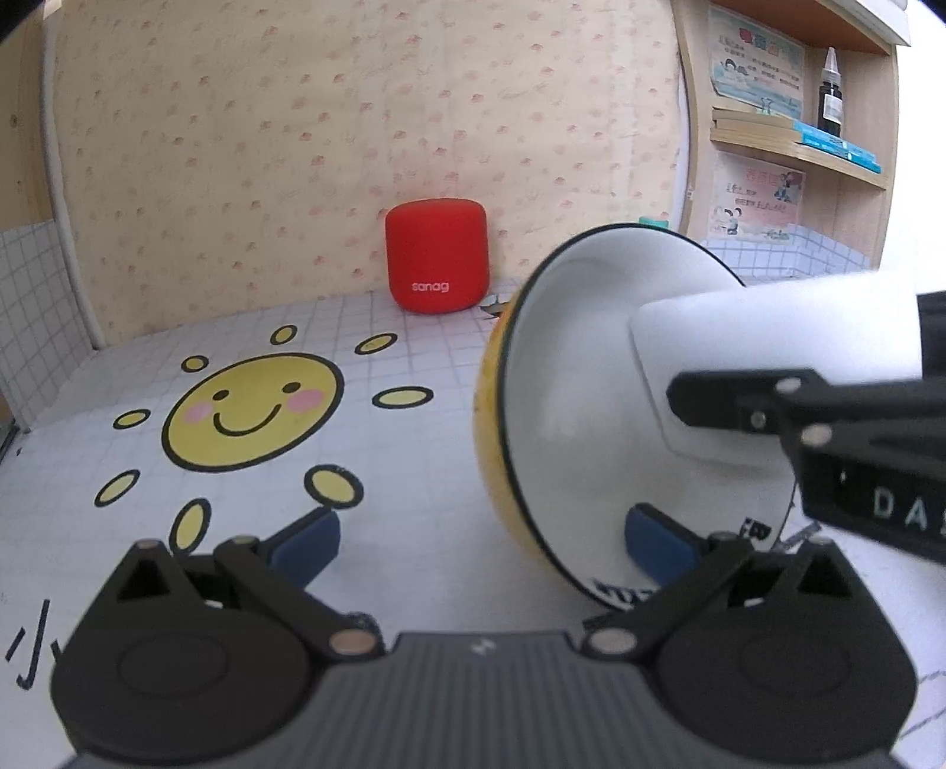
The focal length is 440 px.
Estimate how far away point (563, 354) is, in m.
0.14
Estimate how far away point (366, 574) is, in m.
0.14
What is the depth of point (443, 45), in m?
0.25
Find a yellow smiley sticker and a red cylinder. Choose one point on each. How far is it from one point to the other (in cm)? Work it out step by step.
Yellow smiley sticker: pixel (251, 412), depth ≈ 22.2 cm
Red cylinder: pixel (438, 252), depth ≈ 28.8 cm
Gap in the image plane ≈ 14.8 cm
Depth gap = 28.8 − 22.2 = 6.6 cm
Straight-line distance = √(gap in the image plane² + depth gap²) = √(14.8² + 6.6²) = 16.2 cm
